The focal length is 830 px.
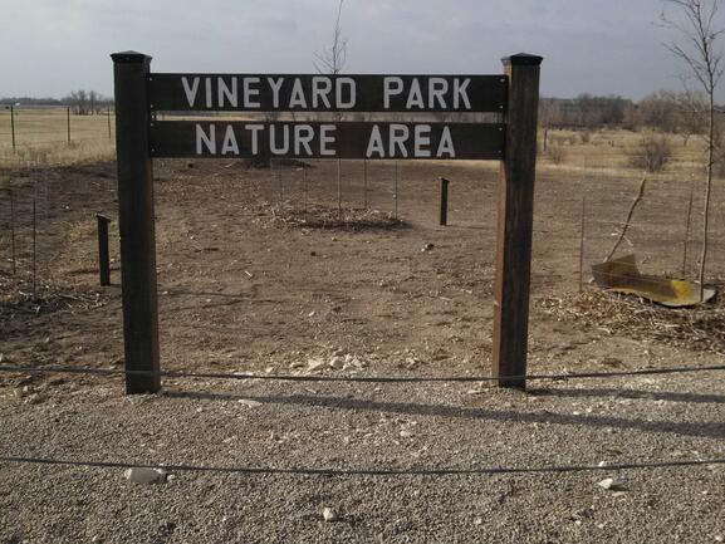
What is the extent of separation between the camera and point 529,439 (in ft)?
16.0

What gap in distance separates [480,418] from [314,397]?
43.9 inches

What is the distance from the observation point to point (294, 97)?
5.52 m

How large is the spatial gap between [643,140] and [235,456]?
40102 mm

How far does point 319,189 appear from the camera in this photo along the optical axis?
23035mm

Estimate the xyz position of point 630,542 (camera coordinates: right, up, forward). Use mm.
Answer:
(1182, -1193, 3691)

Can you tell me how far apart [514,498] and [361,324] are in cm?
421

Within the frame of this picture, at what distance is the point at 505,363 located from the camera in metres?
5.78

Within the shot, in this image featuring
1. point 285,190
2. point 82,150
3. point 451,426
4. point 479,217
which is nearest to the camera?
point 451,426

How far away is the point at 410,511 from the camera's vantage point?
392cm

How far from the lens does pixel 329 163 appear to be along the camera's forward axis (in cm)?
3361

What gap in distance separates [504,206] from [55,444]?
3188 mm

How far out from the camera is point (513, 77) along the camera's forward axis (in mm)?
5504

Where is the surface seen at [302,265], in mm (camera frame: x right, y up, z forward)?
(-838, 88, 11554)

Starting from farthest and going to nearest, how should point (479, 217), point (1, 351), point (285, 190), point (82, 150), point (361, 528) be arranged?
point (82, 150), point (285, 190), point (479, 217), point (1, 351), point (361, 528)

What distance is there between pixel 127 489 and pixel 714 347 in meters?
5.18

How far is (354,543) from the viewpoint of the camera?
144 inches

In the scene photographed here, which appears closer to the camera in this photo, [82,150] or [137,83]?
[137,83]

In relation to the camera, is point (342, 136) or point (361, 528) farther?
point (342, 136)

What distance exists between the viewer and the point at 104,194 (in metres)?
20.7

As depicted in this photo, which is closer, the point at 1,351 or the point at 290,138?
the point at 290,138

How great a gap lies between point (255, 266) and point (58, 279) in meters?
2.61

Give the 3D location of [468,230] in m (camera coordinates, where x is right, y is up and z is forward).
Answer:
(1.92, 0.75, 15.16)
